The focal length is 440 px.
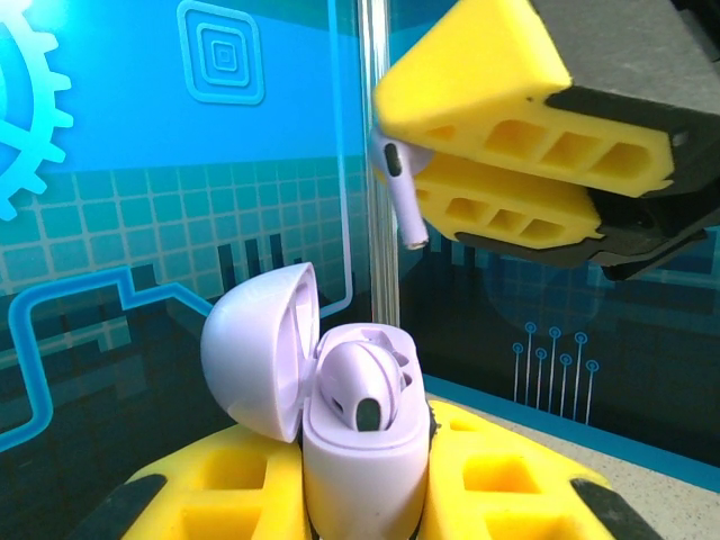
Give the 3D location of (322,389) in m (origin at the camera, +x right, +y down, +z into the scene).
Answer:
(-0.006, 0.018, 0.067)

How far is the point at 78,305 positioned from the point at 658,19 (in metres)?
0.53

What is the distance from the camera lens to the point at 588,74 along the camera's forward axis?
0.253 ft

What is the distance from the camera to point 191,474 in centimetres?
6.0

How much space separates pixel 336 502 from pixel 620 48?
0.301 ft

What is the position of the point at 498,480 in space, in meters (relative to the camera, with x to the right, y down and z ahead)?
(0.021, 0.032, 0.066)

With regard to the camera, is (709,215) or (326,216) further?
(326,216)

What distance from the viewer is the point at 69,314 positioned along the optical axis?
458 mm

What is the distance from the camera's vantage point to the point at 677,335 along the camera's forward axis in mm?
550

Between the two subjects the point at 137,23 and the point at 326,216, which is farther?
the point at 326,216

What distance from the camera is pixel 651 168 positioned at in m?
0.09

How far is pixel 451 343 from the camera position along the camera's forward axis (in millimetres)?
784

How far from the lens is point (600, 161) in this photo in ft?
0.31

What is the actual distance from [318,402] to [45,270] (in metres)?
0.49

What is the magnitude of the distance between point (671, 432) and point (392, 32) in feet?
2.38

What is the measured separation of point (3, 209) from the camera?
40.9cm

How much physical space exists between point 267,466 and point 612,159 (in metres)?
0.09

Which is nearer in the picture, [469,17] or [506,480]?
[506,480]

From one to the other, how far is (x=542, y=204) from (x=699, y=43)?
0.04m

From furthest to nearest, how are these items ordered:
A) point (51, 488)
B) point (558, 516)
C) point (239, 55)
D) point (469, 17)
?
point (239, 55) → point (51, 488) → point (469, 17) → point (558, 516)

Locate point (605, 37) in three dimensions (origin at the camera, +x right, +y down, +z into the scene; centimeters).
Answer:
(4.6, -4.3, 8.1)

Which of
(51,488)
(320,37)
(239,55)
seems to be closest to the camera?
(51,488)

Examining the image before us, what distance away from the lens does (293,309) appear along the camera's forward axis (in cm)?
7.3
